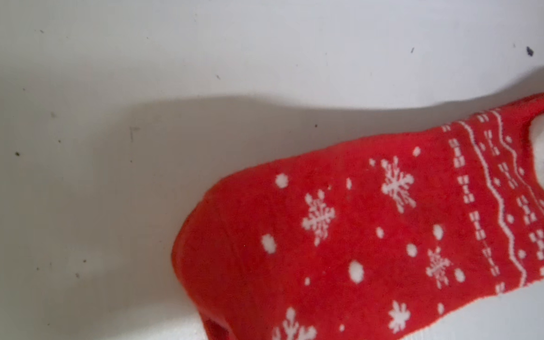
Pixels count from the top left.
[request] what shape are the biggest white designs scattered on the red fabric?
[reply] they're shaped like snowflakes.
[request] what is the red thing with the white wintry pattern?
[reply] it's a sock.
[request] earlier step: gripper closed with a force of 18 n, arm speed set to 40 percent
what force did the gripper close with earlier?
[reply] it closed with a force of 18 n.
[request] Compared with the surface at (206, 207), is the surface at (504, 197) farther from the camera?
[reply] yes
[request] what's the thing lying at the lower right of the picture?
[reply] a red sock
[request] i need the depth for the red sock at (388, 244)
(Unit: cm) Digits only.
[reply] 13.8
